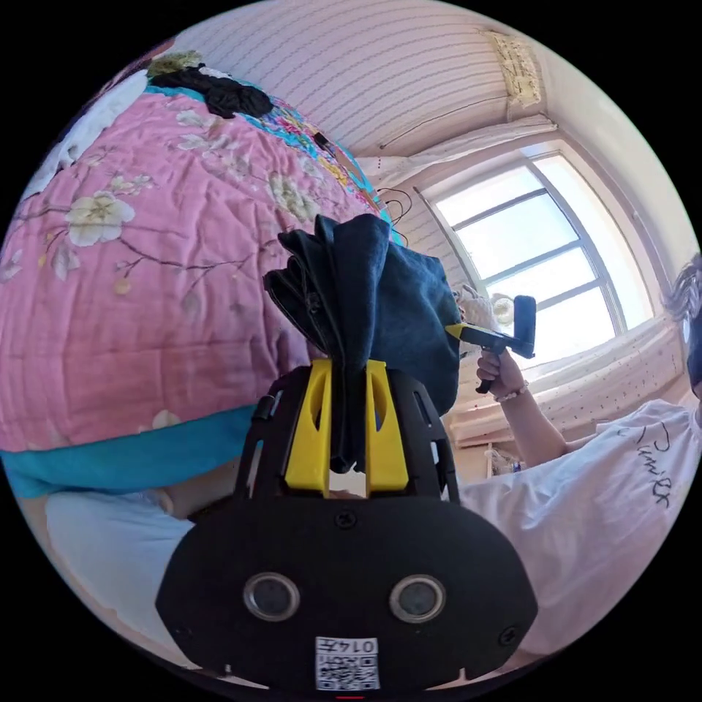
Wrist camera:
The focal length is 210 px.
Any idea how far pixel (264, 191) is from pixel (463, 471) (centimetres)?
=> 171.0 centimetres.
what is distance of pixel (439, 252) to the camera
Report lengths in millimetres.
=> 1579 millimetres.
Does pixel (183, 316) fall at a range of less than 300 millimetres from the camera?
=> Yes.
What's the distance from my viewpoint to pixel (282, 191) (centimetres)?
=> 36.9 centimetres.
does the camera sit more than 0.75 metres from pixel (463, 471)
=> Yes.
